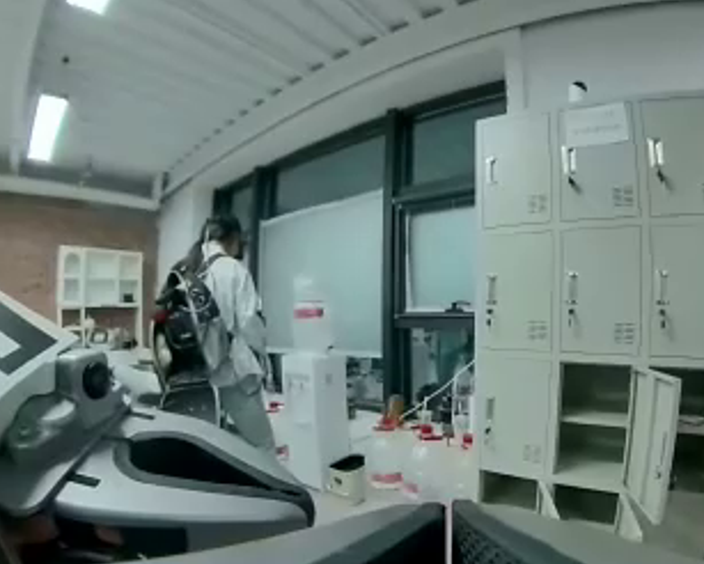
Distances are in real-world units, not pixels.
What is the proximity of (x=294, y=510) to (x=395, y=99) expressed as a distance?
2.84m

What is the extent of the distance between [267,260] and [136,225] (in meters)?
2.42

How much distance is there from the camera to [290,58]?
2631 millimetres

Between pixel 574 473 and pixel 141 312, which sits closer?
pixel 574 473

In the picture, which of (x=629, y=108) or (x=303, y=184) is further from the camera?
(x=303, y=184)

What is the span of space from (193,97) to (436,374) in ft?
10.61

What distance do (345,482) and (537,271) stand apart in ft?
5.24

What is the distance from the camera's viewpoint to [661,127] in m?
0.86

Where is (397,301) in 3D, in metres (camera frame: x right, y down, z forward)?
(0.321, 0.136, 2.472)

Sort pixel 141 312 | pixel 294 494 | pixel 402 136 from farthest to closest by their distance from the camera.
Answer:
pixel 141 312, pixel 402 136, pixel 294 494

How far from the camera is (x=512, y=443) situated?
3.716 ft

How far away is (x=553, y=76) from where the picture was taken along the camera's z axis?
1582 millimetres

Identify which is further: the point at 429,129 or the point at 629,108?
the point at 429,129

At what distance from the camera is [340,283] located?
9.624 feet

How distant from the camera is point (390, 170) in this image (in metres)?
2.57

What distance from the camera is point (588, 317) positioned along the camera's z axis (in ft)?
3.27

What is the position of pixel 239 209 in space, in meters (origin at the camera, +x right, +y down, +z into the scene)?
(-1.326, -0.850, 4.205)

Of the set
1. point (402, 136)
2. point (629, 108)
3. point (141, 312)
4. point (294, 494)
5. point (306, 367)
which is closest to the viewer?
point (294, 494)

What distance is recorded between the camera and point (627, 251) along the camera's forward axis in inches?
36.45

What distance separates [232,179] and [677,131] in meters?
4.31

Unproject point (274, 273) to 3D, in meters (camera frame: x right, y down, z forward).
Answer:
(-0.779, -0.085, 3.584)

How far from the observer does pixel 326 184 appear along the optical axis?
3.27m

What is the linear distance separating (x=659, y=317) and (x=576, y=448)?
2.481 feet
